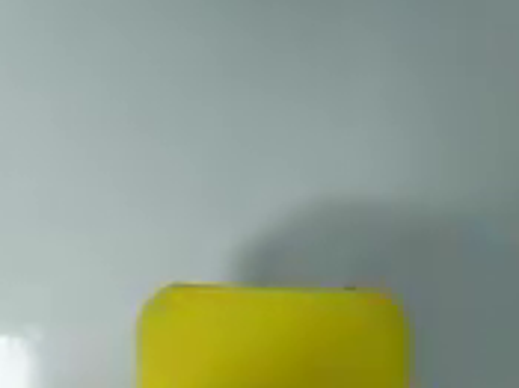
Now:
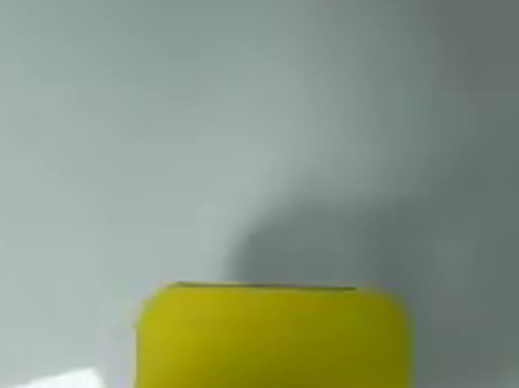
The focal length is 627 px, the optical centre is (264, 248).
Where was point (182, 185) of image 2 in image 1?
out of view
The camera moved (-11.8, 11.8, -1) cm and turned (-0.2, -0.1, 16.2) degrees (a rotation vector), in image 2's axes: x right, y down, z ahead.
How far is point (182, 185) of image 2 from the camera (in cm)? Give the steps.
Match in image 1: out of view, so can't triangulate
Depth ~ 17.2 cm
